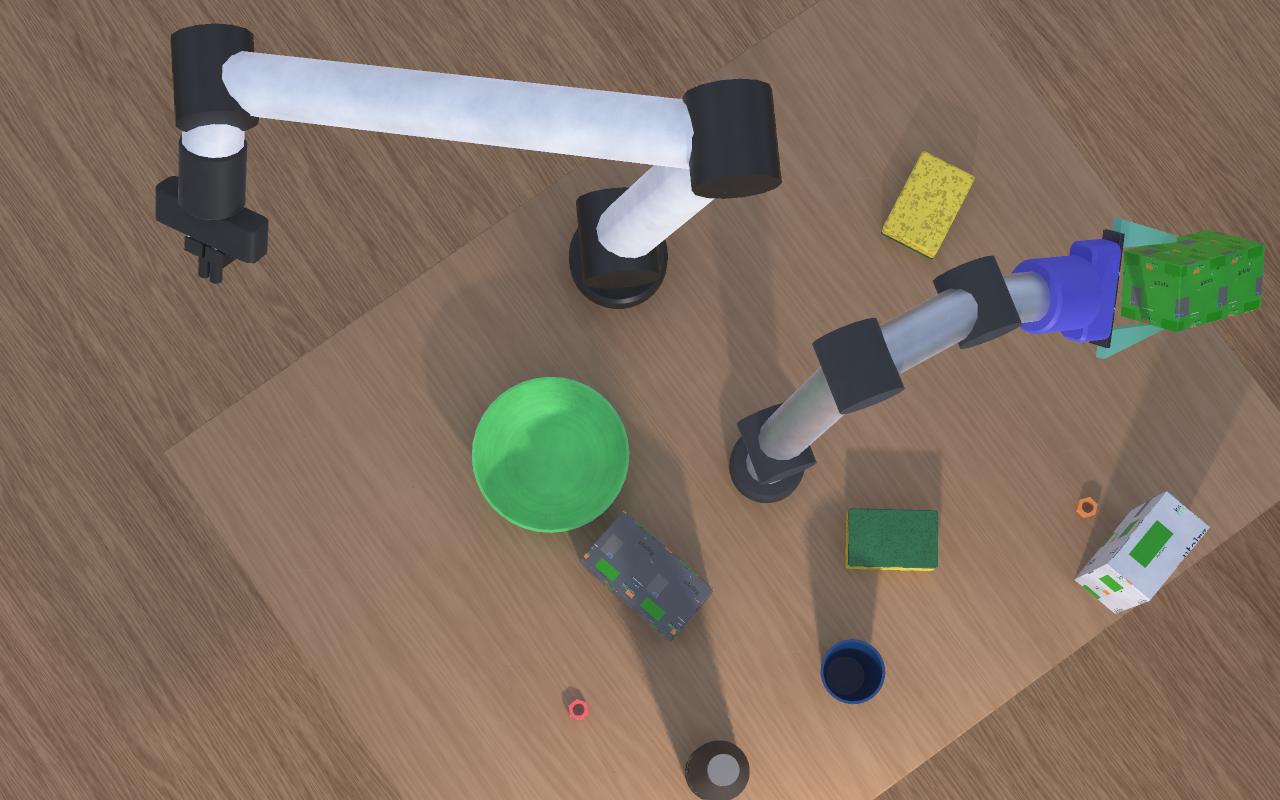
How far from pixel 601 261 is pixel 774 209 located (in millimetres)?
251

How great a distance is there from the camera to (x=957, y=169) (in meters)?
2.53

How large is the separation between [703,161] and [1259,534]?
162.0 centimetres

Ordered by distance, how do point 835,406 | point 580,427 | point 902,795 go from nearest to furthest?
point 835,406
point 580,427
point 902,795

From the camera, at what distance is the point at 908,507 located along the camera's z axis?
2495 mm

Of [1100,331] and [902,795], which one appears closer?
[1100,331]

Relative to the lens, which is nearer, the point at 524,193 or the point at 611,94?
the point at 611,94

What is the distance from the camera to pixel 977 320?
2.07m

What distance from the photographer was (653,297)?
253.0 centimetres

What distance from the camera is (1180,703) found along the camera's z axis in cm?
335.1

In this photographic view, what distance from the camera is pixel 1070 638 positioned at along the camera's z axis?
247.3 cm

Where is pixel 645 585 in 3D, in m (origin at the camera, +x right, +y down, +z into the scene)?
(0.006, 0.190, 2.405)

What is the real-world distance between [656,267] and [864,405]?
1.458 ft

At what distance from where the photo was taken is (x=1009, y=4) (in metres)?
3.52

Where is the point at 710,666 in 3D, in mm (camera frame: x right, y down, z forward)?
(74, 280, 2464)

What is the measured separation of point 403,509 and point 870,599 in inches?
19.80

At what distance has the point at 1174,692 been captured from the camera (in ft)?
11.00
